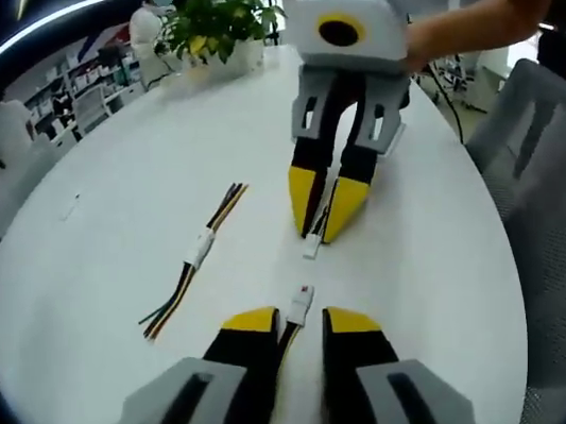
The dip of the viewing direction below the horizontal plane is 46 degrees.
